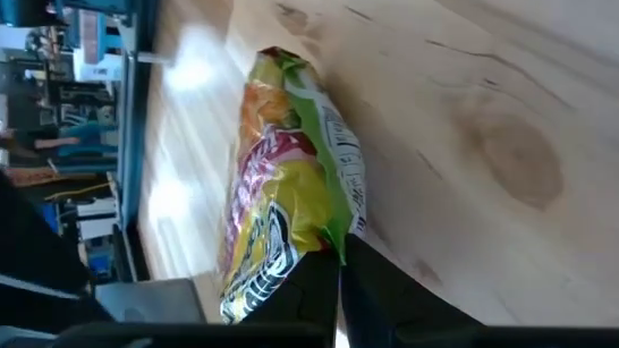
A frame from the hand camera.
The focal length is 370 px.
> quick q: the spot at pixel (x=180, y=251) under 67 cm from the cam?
Yes.
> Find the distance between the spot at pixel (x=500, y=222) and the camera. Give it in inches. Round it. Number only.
4
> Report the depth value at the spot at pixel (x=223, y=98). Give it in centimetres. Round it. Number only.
27
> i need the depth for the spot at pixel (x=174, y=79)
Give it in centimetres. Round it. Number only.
37
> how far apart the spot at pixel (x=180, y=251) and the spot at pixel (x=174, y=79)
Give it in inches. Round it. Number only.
7
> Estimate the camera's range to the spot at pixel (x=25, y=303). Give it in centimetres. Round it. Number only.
19
